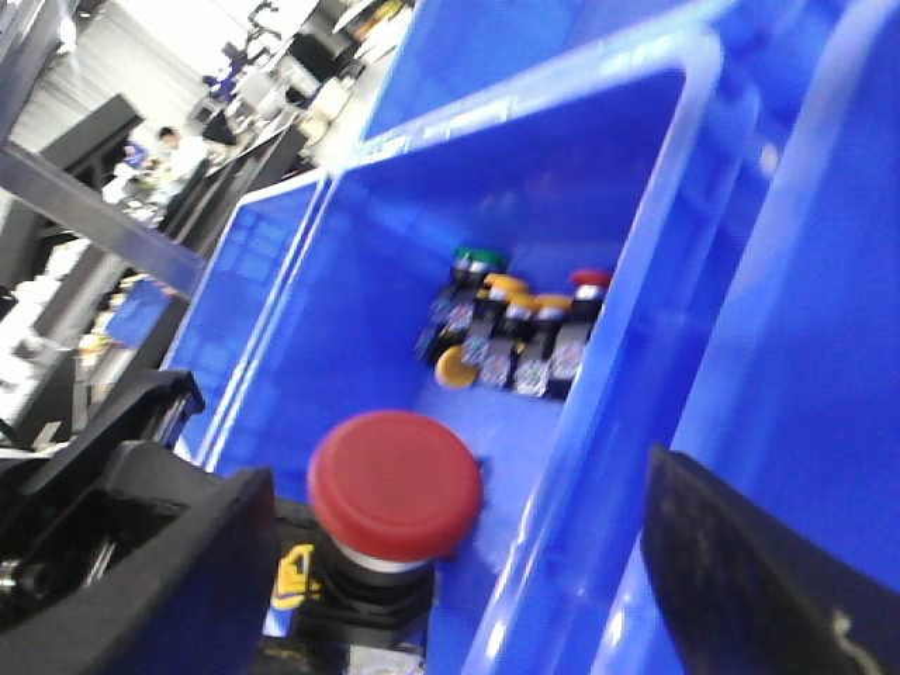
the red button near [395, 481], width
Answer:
That'd be about 0.04 meters.
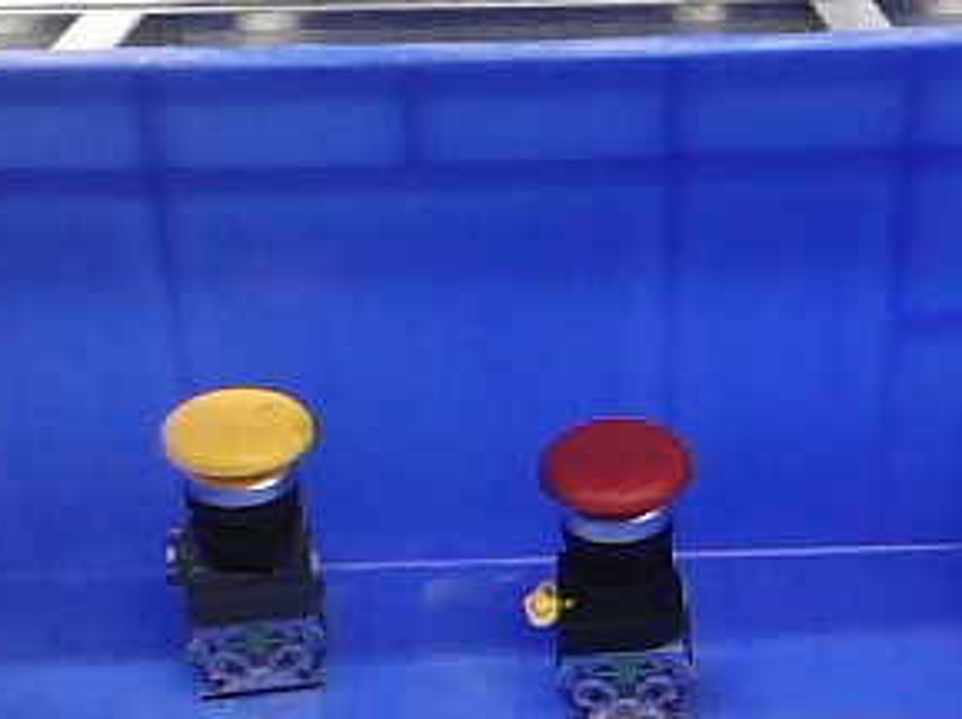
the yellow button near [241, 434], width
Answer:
That'd be about 0.04 meters.
